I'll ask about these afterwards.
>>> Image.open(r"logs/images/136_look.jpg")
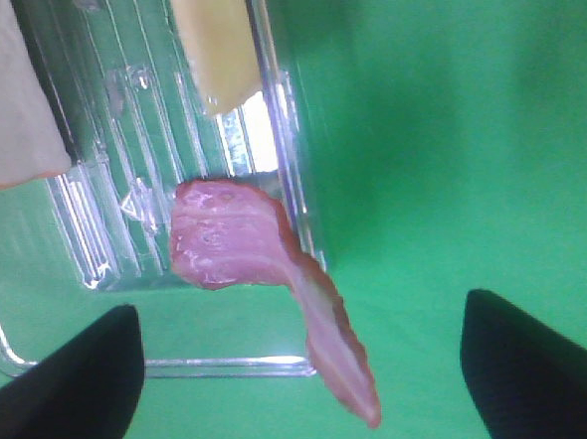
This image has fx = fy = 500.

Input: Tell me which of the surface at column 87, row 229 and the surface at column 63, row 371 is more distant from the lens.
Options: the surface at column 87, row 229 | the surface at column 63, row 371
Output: the surface at column 87, row 229
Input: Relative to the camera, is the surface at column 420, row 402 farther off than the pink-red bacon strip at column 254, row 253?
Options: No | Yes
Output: Yes
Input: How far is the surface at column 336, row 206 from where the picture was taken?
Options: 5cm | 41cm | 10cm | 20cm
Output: 20cm
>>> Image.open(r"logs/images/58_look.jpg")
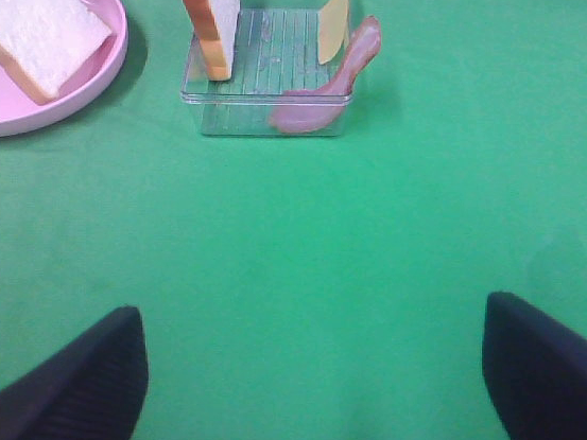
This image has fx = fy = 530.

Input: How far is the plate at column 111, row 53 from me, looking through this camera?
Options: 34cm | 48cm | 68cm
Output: 48cm
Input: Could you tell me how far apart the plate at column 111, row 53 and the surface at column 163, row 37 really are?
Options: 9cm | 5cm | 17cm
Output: 5cm
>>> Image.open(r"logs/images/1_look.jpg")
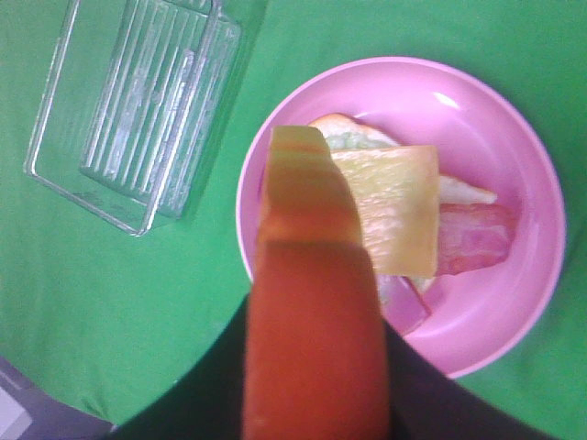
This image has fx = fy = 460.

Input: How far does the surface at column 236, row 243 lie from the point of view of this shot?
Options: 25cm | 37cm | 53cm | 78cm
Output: 37cm
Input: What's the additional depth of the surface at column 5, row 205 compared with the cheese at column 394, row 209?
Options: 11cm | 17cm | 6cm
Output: 17cm
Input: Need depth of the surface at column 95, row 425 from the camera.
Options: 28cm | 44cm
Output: 44cm
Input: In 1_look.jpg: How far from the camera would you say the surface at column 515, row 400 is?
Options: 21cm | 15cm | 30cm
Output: 30cm
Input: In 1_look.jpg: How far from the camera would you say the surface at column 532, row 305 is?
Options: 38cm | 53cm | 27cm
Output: 27cm
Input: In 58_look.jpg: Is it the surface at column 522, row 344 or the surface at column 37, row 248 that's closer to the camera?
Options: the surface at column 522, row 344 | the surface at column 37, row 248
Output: the surface at column 522, row 344
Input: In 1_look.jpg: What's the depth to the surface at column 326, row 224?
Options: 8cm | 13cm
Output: 8cm
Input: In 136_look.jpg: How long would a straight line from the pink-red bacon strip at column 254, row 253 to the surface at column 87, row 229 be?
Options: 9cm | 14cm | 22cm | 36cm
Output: 9cm
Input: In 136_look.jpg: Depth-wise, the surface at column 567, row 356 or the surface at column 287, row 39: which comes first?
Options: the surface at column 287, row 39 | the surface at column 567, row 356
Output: the surface at column 567, row 356
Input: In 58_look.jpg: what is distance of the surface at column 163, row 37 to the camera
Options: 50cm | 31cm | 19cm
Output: 50cm
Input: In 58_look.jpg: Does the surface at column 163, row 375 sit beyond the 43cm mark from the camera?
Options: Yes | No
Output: No
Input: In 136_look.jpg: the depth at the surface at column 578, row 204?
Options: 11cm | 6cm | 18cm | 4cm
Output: 18cm
